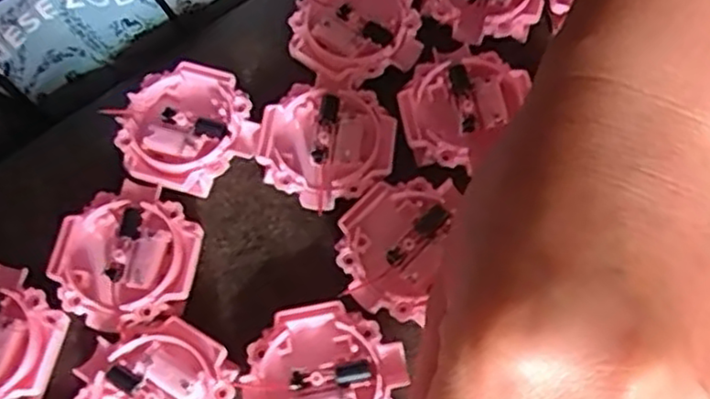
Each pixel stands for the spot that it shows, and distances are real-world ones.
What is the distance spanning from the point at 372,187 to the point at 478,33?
82 millimetres

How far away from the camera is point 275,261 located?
270mm

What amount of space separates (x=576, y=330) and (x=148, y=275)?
0.161 meters

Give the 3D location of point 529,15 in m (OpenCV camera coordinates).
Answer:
(0.072, -0.076, 0.289)

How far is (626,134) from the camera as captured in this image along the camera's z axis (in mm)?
176

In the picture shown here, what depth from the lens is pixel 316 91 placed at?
0.278m

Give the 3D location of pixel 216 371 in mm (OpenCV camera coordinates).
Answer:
(-47, 58, 240)

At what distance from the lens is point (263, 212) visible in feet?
0.907

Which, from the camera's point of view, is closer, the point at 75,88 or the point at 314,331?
the point at 314,331

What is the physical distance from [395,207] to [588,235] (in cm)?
11.3

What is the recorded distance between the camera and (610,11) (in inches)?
7.53

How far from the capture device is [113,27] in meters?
0.313

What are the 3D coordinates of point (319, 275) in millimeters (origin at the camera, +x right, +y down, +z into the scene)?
(-13, 29, 267)

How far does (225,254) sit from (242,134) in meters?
0.048

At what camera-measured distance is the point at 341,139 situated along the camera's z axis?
0.271 meters

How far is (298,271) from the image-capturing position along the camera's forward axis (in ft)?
0.881

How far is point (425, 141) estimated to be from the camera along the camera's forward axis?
0.885ft

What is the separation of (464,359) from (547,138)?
0.061 m

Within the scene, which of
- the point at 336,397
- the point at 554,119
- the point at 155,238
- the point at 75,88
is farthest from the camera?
the point at 75,88

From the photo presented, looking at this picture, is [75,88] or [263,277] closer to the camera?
[263,277]

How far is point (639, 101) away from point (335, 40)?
5.50 inches

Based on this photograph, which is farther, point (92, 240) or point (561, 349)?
point (92, 240)

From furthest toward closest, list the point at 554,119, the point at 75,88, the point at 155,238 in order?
the point at 75,88 → the point at 155,238 → the point at 554,119
